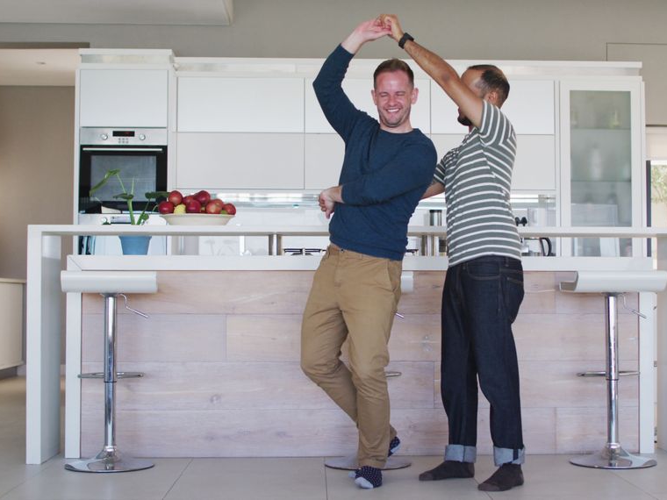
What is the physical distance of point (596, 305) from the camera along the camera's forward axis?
3369mm

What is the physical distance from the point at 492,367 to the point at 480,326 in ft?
0.42

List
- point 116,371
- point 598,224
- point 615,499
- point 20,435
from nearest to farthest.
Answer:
point 615,499, point 116,371, point 20,435, point 598,224

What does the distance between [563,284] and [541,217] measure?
2.19m

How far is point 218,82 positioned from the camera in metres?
5.30

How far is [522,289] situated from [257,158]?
283 centimetres

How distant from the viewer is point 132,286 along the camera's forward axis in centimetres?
308

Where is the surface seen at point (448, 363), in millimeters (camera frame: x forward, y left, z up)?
(2822, -358, -356)

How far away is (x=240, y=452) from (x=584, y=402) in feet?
4.19

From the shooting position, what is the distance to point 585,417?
3.32 m

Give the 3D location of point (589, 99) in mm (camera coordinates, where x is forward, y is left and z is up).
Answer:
(5310, -1520, 895)

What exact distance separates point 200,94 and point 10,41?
1289mm

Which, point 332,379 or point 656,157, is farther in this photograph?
point 656,157

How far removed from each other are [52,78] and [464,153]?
573 centimetres

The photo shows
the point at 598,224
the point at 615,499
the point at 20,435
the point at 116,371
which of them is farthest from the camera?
the point at 598,224

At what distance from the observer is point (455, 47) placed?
18.4ft

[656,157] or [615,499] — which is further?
[656,157]

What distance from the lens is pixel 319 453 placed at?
10.8ft

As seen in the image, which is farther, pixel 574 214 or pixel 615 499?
pixel 574 214

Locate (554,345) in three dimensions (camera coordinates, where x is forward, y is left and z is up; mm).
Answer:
(3340, -823, -355)

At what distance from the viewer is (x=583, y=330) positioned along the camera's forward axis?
336cm

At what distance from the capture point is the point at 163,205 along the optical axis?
3300 mm

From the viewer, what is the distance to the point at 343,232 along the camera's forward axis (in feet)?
9.08
